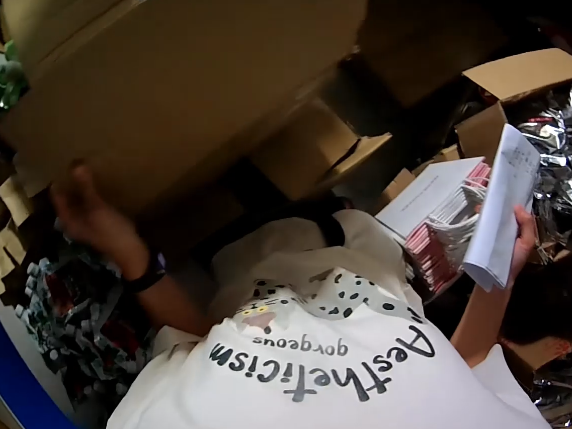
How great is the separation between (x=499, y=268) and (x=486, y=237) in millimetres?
41

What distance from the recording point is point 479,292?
350mm

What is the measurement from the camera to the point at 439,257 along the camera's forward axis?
48.1cm

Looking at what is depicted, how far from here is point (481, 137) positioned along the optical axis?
49.8cm

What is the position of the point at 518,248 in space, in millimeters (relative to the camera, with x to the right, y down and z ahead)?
(301, 43, 316)

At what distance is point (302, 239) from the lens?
478 mm

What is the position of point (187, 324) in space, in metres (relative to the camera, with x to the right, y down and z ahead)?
(-0.119, 0.131, 0.340)

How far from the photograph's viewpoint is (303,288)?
369mm

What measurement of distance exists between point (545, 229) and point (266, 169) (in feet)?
1.981

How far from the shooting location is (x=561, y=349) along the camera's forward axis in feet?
1.475

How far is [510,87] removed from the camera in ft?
1.403

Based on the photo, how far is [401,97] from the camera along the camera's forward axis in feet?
3.445

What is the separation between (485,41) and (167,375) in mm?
1465

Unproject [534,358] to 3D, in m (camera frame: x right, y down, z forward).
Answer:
(0.582, 0.345, 0.490)

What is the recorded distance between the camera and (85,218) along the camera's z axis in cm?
26.1

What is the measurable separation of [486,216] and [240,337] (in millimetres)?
293
